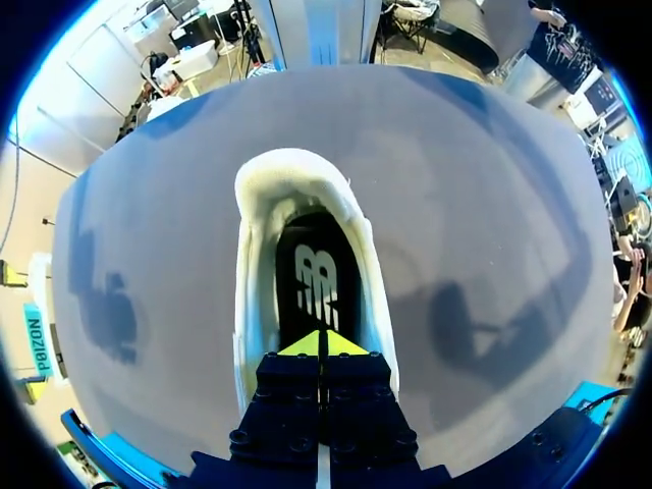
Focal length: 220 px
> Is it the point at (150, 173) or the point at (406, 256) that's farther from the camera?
It would be the point at (150, 173).
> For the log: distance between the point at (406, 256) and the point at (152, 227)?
About 0.289 metres apart.
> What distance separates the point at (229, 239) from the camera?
0.194 metres, roughly.
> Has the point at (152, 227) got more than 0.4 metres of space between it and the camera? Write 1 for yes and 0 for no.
0
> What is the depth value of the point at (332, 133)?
Looks like 0.205 metres.
